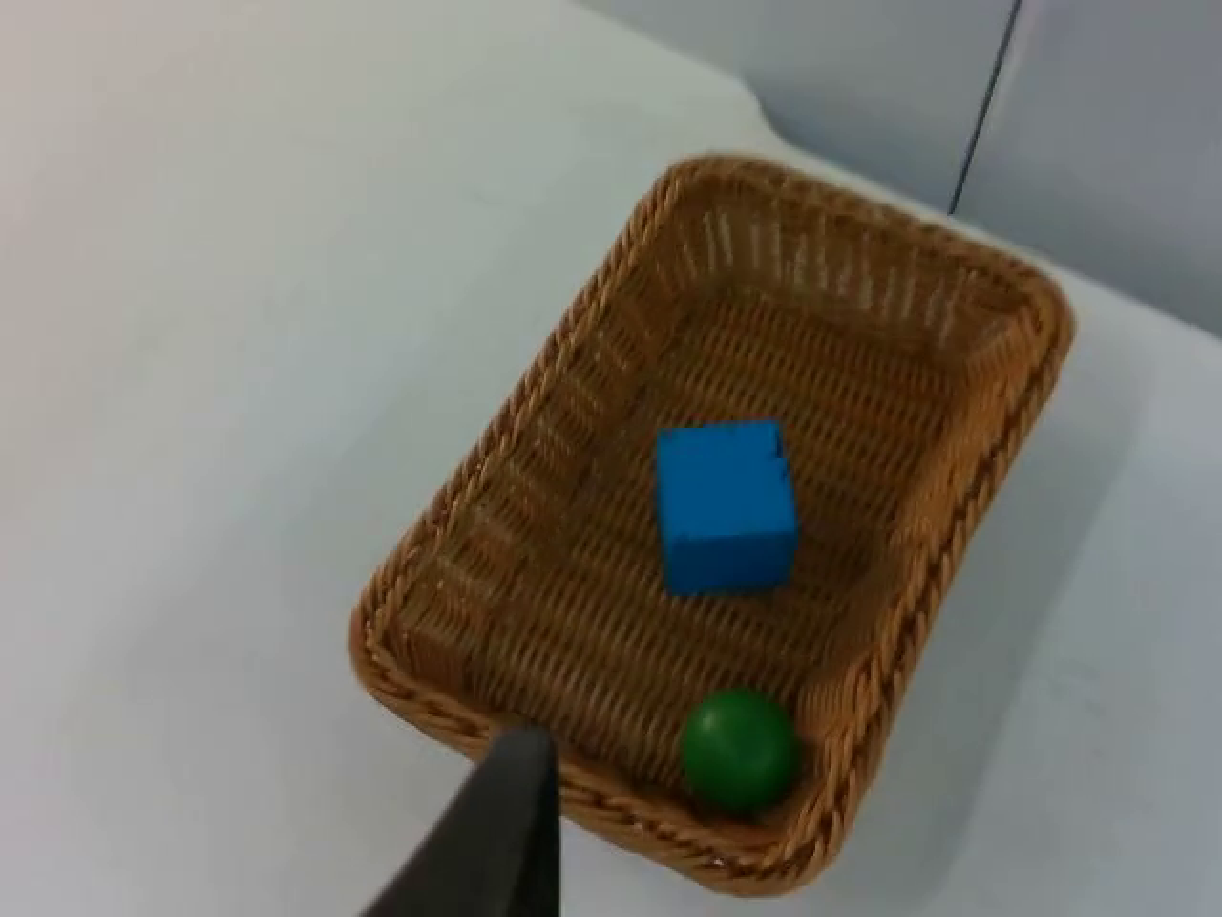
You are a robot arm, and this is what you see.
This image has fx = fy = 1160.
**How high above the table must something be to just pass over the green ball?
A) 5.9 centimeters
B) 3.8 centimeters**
A

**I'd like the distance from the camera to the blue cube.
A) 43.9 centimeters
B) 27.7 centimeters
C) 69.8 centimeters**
A

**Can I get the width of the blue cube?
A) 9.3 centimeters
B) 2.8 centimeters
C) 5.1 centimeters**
C

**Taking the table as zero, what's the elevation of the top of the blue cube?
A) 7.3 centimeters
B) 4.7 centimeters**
A

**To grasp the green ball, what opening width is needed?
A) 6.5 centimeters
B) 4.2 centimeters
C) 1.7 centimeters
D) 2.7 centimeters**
B

